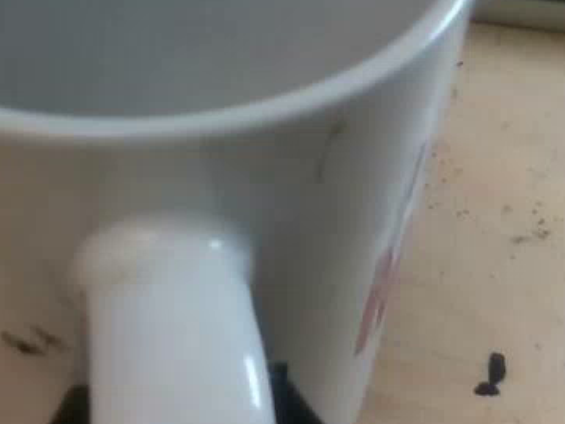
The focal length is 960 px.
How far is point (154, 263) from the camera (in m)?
0.100
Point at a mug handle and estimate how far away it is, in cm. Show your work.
Location: (182, 413)
Endpoints: (91, 422), (271, 411)
Size in pixels = √((271 − 91)² + (422 − 411)²) = 180 px
Real size ≈ 1.7 cm
Depth = focal length × real size ÷ size in pixels = 960 × 1.7 ÷ 180 = 9.1 cm
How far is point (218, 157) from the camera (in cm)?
9.9
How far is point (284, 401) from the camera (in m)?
0.096
